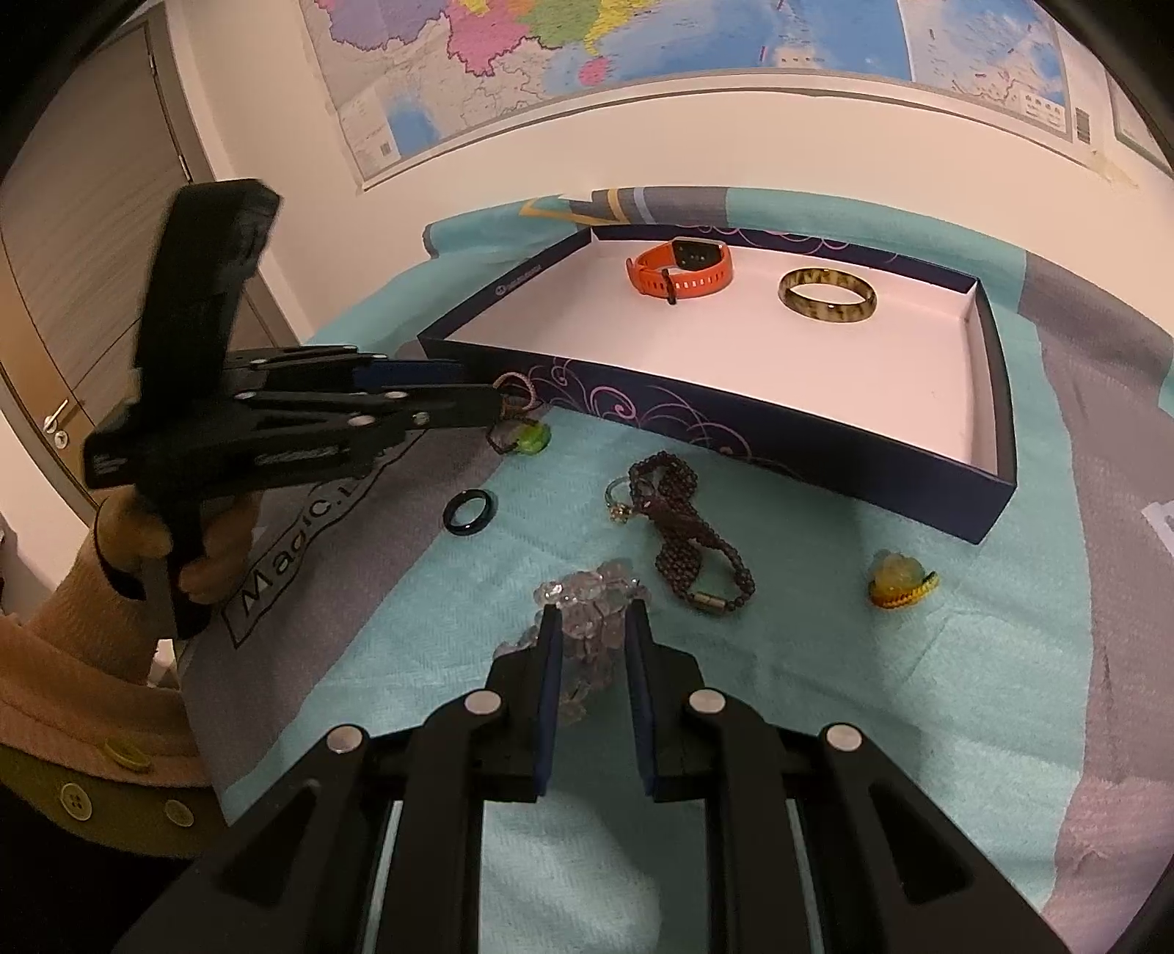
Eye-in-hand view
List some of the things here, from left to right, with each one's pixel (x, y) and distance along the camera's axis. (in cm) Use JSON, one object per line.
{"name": "yellow stone ring", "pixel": [619, 511], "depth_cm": 16.4}
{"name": "brown braided bracelet", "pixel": [662, 486], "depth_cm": 16.5}
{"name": "orange smartwatch", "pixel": [679, 268], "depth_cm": 28.9}
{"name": "leopard print bangle", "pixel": [805, 306], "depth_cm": 21.4}
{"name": "yellow stone ring", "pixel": [898, 580], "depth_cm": 10.9}

